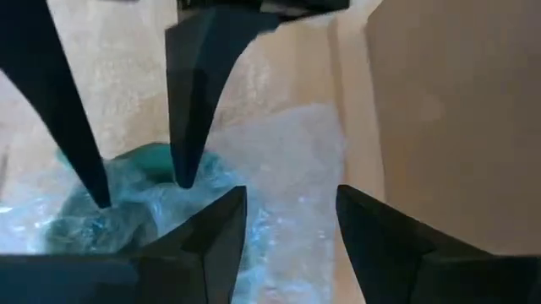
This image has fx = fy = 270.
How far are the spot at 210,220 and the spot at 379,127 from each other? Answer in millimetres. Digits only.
241

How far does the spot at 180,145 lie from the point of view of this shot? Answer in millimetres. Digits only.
103

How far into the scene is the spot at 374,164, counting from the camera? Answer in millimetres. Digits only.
260

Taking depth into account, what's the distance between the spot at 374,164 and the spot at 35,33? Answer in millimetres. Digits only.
252

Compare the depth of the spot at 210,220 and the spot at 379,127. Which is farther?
spot at 379,127

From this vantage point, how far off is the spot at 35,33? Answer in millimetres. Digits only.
66

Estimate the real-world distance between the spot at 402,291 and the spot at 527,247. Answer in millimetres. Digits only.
141

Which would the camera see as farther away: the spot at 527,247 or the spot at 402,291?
spot at 527,247

